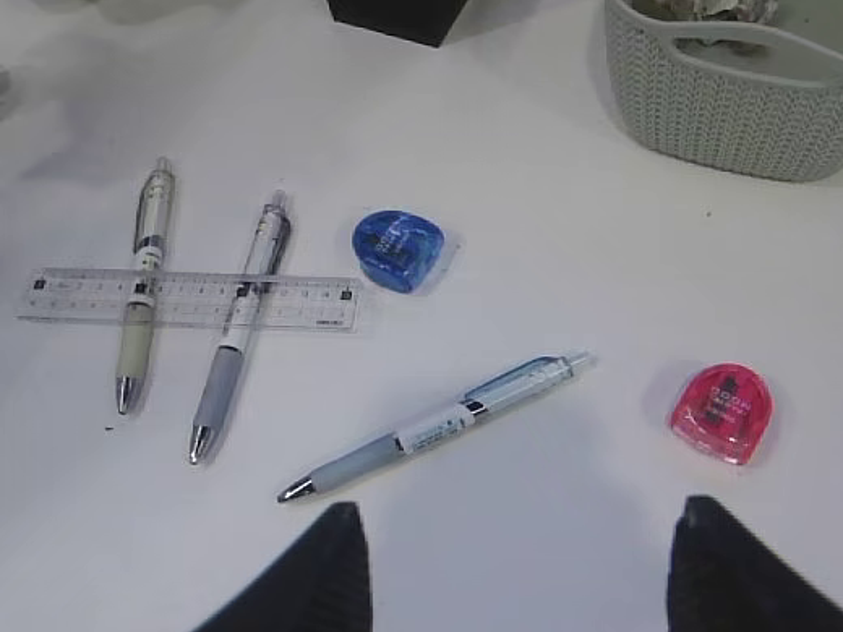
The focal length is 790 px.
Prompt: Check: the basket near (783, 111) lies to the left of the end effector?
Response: no

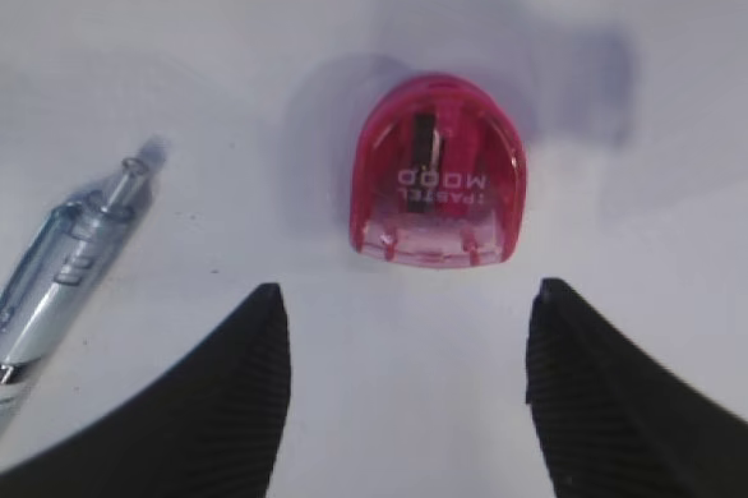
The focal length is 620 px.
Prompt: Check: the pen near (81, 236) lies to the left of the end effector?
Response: yes

